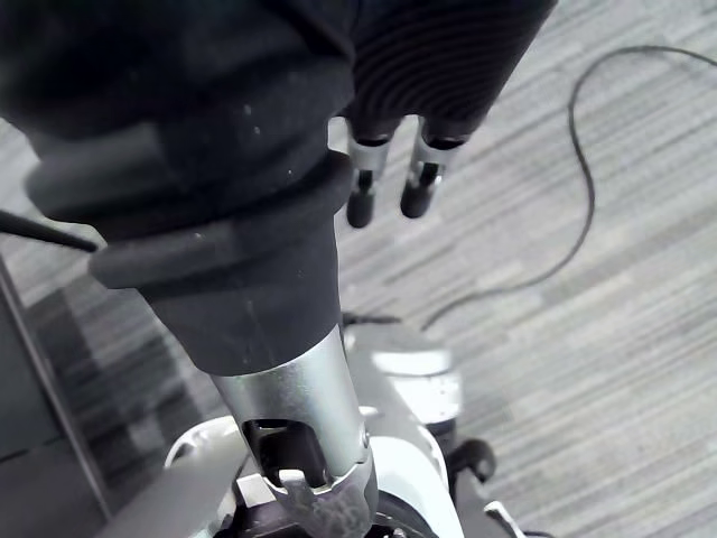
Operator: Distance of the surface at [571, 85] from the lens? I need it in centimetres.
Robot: 56.3 cm
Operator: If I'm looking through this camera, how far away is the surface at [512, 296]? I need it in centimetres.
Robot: 55.8 cm
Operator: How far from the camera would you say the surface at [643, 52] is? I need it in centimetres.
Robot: 55.2 cm
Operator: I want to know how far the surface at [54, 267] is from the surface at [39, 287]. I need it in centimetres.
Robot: 5.0 cm
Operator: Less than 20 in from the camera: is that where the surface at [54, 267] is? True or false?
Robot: false
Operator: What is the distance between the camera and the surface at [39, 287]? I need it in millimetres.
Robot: 661 mm
